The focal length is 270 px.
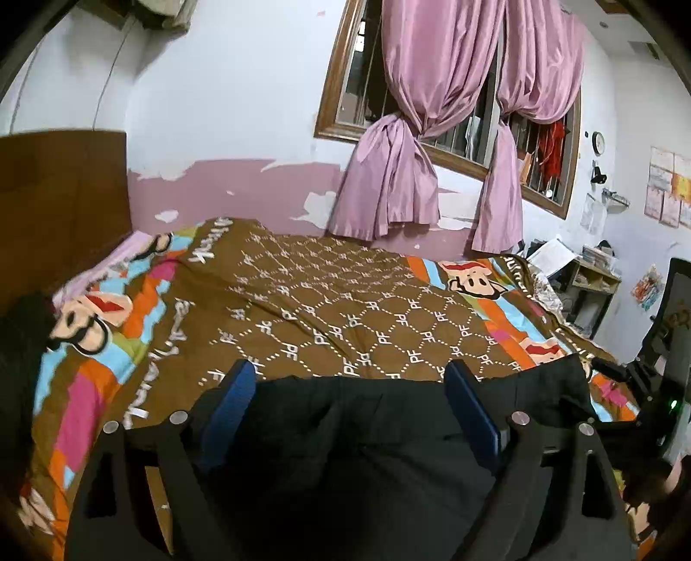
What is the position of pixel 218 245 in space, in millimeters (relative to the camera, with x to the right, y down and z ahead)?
(-390, -137, 724)

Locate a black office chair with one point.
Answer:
(665, 327)

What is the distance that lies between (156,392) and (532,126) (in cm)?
204.4

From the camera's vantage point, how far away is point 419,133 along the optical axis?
1040mm

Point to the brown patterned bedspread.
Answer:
(337, 302)

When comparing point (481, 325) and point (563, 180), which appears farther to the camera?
point (563, 180)

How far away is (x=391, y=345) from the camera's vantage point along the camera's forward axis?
1.707 ft

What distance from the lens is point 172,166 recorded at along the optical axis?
2.807 ft

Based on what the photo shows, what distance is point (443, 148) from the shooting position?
44.61 inches

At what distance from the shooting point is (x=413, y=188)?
1.070 metres

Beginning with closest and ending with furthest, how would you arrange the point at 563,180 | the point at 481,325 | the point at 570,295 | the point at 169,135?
the point at 481,325 < the point at 169,135 < the point at 570,295 < the point at 563,180

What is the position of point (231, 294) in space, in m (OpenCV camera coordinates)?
(-0.251, 0.009, 0.531)

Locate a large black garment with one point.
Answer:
(368, 436)

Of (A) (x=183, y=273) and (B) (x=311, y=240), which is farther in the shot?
(B) (x=311, y=240)

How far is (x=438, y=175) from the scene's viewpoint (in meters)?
1.126

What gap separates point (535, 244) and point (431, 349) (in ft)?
4.576

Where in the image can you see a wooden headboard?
(60, 190)

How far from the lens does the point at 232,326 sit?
43.8 centimetres

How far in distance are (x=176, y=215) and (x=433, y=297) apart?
1.080 metres

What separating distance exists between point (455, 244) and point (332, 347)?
43.41 inches

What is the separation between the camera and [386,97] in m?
0.960
